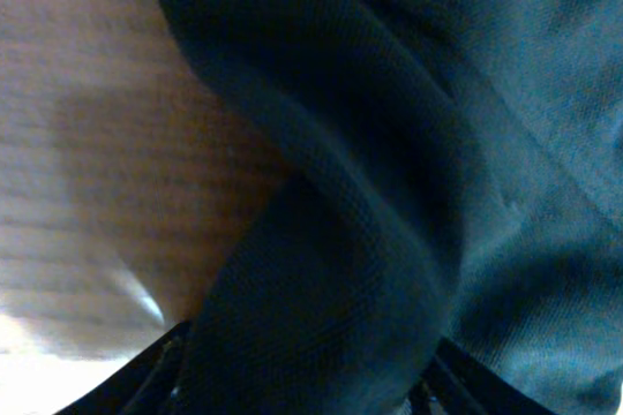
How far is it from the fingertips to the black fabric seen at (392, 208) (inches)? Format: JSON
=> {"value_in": 1.7}
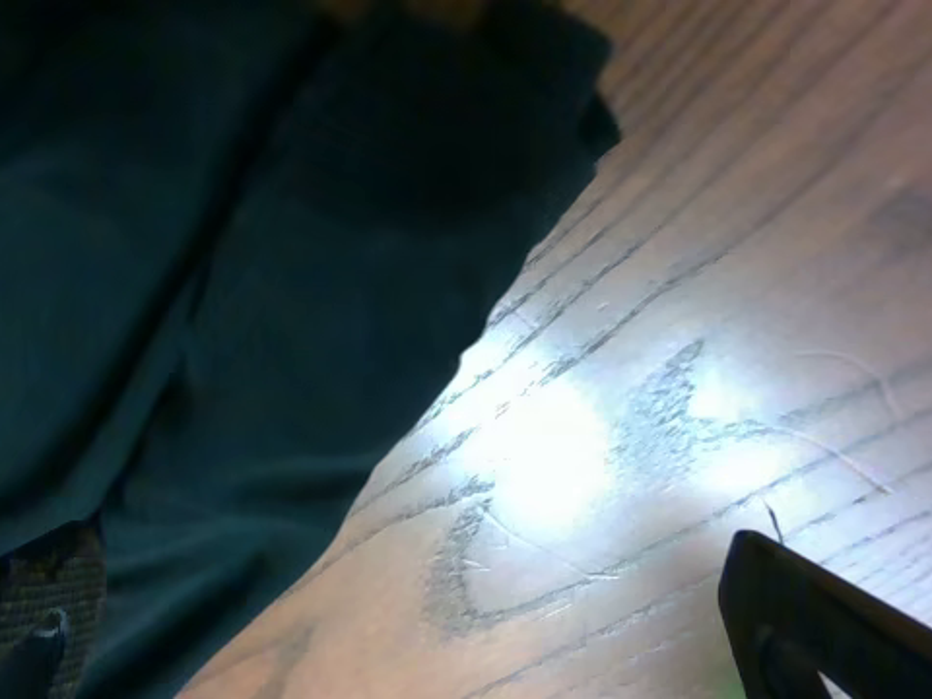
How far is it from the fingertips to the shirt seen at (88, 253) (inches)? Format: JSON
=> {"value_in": 5.0}
